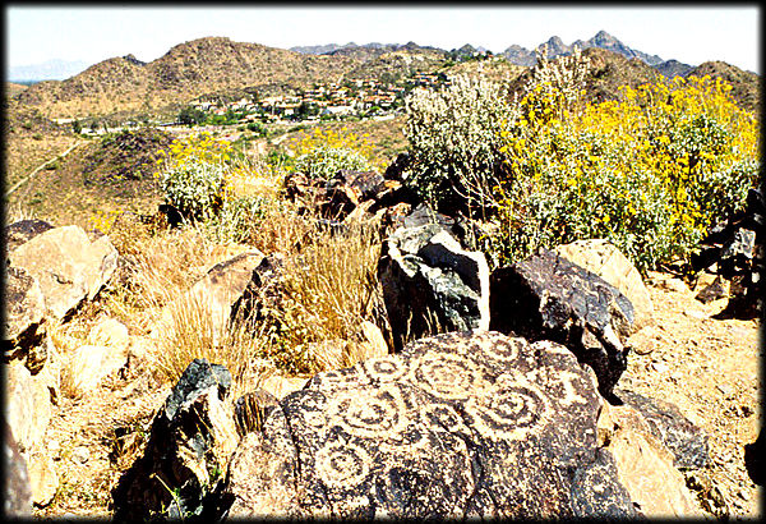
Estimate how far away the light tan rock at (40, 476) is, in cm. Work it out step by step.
Endpoints: (39, 452), (47, 505)
Real span ≈ 29.9 cm
Span in pixels = √((47 − 39)² + (505 − 452)²) = 54 px
Focal length ≈ 490 px
Depth = focal length × real span ÷ span in pixels = 490 × 29.9 ÷ 54 = 271.3 cm
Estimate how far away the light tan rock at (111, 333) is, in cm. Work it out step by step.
Endpoints: (86, 337), (129, 337)
Real span ≈ 36.7 cm
Span in pixels = 129 − 86 = 43 px
Depth = focal length × real span ÷ span in pixels = 490 × 36.7 ÷ 43 = 418.2 cm
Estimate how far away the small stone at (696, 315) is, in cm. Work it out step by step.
Endpoints: (682, 314), (707, 315)
Real span ≈ 22.6 cm
Span in pixels = √((707 − 682)² + (315 − 314)²) = 25 px
Depth = focal length × real span ÷ span in pixels = 490 × 22.6 ÷ 25 = 443.0 cm
